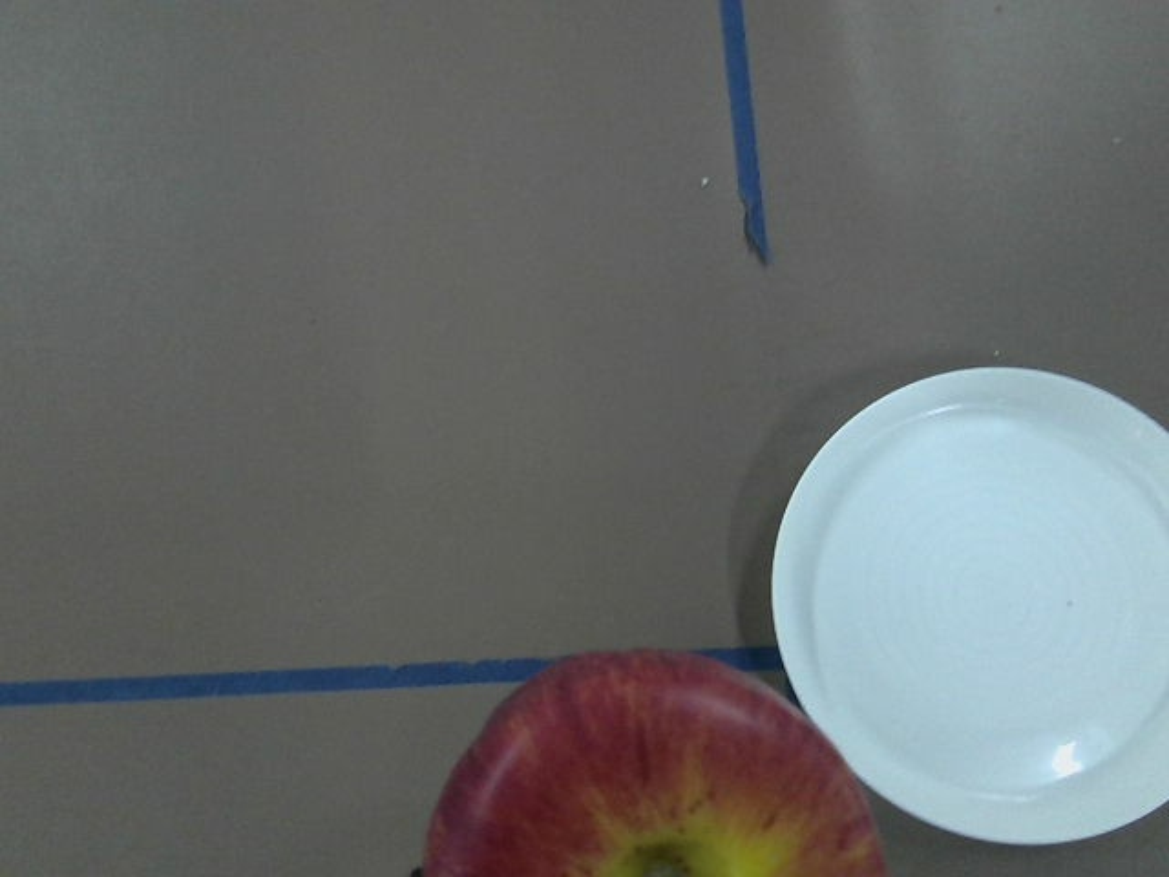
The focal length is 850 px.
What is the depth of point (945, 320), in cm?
36.5
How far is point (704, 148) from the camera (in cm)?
37.8
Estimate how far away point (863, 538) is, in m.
0.348
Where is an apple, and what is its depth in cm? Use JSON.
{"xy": [647, 762], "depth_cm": 14.4}
